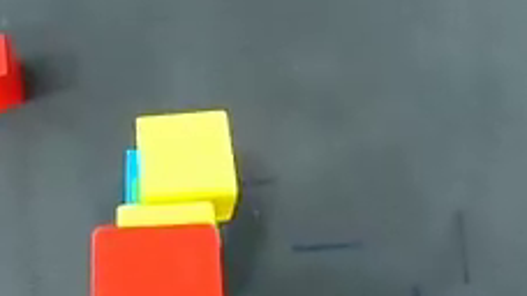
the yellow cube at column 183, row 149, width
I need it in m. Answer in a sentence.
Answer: In reality, the yellow cube at column 183, row 149 is 0.029 metres wide.
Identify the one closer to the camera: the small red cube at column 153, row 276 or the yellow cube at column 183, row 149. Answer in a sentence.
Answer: Of the two, the small red cube at column 153, row 276 and the yellow cube at column 183, row 149, the one nearest the camera is the small red cube.
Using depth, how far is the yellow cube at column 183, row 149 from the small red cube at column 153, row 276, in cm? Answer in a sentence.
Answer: The actual distance between the yellow cube at column 183, row 149 and the small red cube at column 153, row 276 is close to 5.6 centimetres.
